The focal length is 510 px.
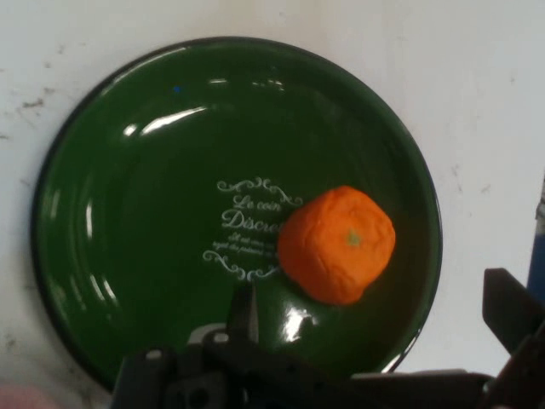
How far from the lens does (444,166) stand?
35.1 centimetres

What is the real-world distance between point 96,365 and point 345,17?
28.0 centimetres

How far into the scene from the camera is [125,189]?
0.30 m

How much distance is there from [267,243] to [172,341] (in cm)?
7.7

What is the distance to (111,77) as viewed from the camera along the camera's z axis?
0.946 feet

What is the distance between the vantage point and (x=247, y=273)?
299 millimetres

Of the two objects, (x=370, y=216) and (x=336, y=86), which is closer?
(x=370, y=216)

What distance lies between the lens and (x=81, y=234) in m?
0.28

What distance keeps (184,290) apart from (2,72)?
0.17 meters

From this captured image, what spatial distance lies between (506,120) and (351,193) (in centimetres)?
16.5

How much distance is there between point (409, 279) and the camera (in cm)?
29.6

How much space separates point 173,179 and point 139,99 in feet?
0.16

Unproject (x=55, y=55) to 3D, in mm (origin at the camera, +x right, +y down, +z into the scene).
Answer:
(-133, -91, 318)

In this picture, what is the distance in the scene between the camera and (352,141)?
328 millimetres

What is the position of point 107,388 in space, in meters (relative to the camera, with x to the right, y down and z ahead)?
(-0.076, 0.086, 0.240)

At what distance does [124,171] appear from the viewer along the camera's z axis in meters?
0.30

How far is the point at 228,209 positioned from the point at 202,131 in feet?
0.17

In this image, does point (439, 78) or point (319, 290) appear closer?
point (319, 290)

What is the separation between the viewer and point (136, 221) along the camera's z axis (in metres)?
0.29

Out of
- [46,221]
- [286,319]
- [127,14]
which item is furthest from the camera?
[127,14]

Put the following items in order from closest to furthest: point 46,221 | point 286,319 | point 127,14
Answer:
1. point 46,221
2. point 286,319
3. point 127,14

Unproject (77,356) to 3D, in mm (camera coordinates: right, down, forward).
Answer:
(-91, 71, 242)

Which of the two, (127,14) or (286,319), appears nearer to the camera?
(286,319)
